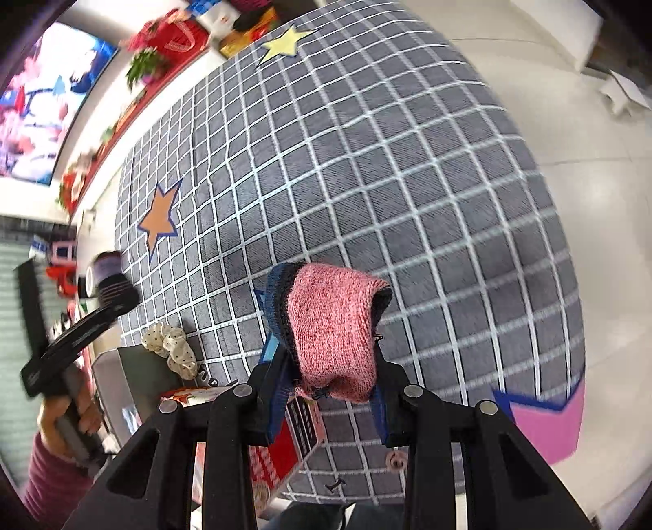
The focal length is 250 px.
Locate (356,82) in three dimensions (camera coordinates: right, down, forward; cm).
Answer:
(3.4, -24.2, 24.1)

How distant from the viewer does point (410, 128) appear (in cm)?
21.8

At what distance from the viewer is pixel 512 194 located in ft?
0.59

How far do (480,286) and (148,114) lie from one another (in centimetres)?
200.6

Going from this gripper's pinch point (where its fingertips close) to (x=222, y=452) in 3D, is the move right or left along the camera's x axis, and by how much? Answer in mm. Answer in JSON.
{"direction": "left", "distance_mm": 27}

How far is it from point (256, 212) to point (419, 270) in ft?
0.64

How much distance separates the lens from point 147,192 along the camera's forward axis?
15.35 inches

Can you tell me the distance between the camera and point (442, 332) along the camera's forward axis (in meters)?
0.21

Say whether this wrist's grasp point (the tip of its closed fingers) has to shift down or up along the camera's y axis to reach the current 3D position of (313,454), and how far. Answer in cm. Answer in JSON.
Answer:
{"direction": "down", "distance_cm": 17.3}

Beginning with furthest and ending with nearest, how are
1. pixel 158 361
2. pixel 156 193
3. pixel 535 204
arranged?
1. pixel 156 193
2. pixel 158 361
3. pixel 535 204

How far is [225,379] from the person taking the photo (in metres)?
0.30

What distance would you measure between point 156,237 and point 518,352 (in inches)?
20.95

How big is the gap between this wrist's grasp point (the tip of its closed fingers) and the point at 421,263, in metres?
0.13

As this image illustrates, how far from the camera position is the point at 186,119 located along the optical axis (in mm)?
360

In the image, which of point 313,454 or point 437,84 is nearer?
point 437,84

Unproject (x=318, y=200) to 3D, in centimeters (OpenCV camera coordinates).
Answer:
(-1.1, -8.2, 25.5)

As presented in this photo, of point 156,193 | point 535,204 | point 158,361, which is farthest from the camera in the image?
point 156,193

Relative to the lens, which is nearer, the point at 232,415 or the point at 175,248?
the point at 232,415

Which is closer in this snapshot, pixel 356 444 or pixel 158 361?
pixel 356 444

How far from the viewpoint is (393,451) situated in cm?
21.3

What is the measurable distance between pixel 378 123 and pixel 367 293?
226mm

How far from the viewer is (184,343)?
309mm

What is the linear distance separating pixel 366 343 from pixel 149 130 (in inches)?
26.91

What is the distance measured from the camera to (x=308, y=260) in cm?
25.8

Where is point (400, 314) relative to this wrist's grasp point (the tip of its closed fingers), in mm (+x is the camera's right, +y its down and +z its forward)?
(64, -3, 93)

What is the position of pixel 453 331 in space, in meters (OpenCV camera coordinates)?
(0.112, 0.048, 0.204)

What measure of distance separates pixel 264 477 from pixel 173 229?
365 mm
